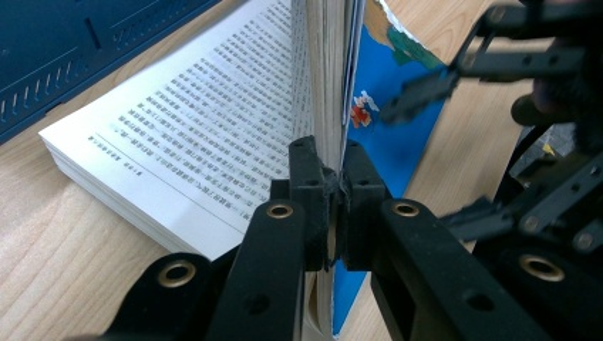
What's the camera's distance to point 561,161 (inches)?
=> The depth is 5.8 inches.
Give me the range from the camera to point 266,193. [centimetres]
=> 21.8 centimetres from the camera.
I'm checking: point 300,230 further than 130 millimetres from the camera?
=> nope
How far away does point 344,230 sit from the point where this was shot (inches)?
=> Somewhere near 3.5 inches.
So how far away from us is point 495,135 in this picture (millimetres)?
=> It's about 314 millimetres away.
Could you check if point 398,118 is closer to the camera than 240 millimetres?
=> yep
